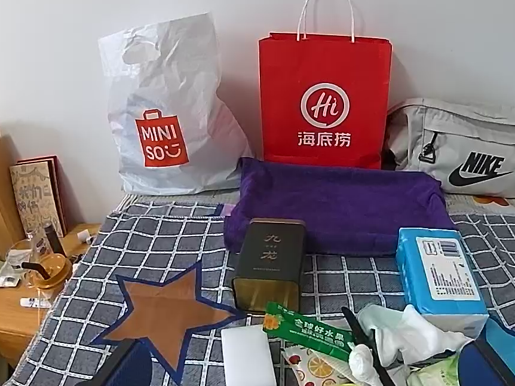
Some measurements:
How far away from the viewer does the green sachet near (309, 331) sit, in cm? 37.2
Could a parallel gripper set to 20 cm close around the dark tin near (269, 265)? Yes
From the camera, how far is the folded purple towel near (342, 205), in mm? 640
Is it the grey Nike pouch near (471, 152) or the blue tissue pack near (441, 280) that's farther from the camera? grey Nike pouch
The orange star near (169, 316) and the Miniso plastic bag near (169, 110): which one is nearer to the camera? orange star
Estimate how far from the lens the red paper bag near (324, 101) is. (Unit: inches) 24.1
